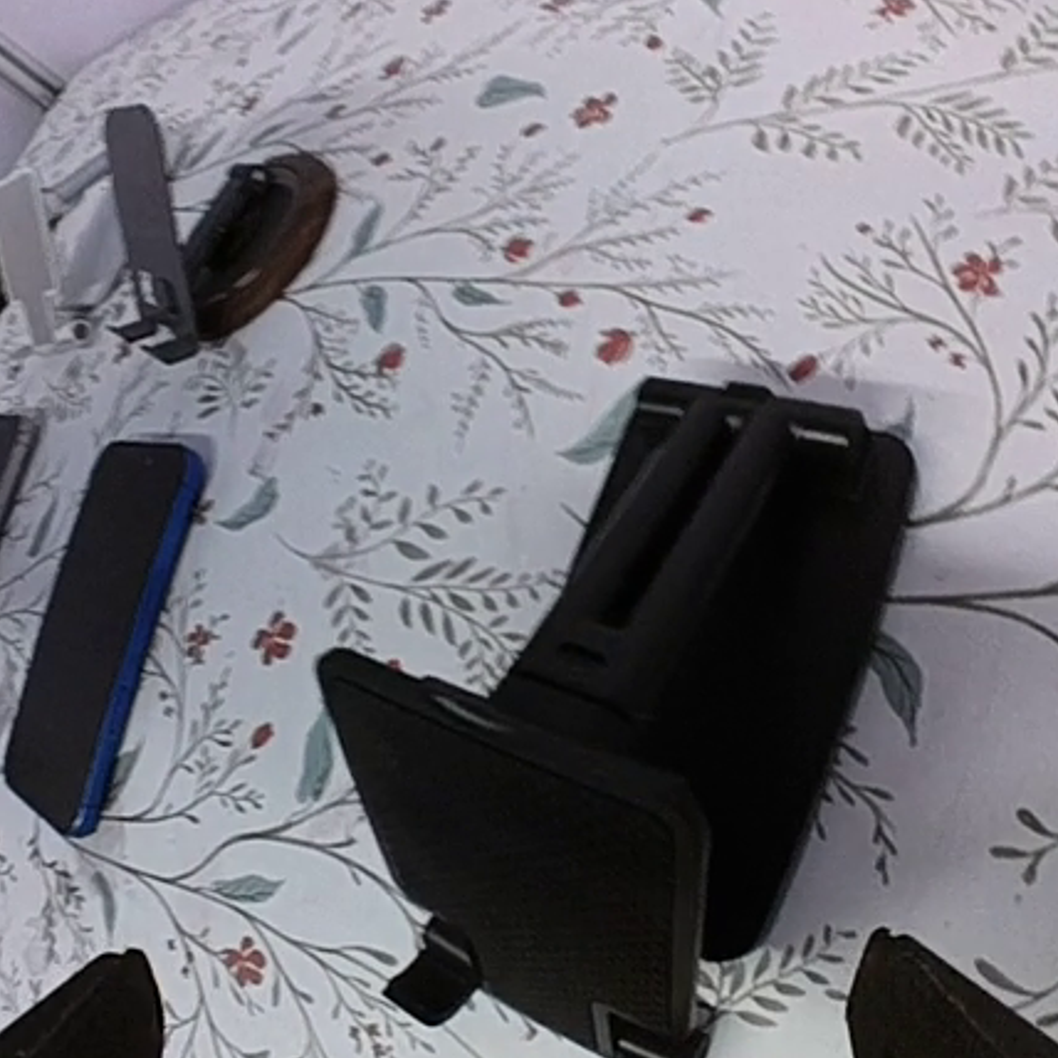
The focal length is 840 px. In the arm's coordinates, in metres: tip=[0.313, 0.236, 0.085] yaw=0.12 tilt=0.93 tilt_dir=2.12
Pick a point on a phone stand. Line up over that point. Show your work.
Phone stand: pixel (206, 287)
Where the gripper would land: (682, 953)
Offset right in the image: about -0.169 m
Offset up in the image: about 0.240 m
Image right, in the arm's axes = (cos(yaw), sin(yaw)) = (cos(0.12), sin(0.12)) = (0.993, 0.120)
Image up, in the arm's axes = (-sin(yaw), cos(yaw)) = (-0.120, 0.993)
Move = offset right * image right + offset up * image up = -0.169 * (0.993, 0.120) + 0.240 * (-0.120, 0.993) = (-0.197, 0.218) m
Goal = tip + move = (0.313, 0.236) + (-0.197, 0.218) = (0.116, 0.454) m
Length of the move = sqrt((-0.197)^2 + 0.218^2) = 0.294 m
Lined up before moving (within 0.02 m)? 0.294 >= 0.02, so no
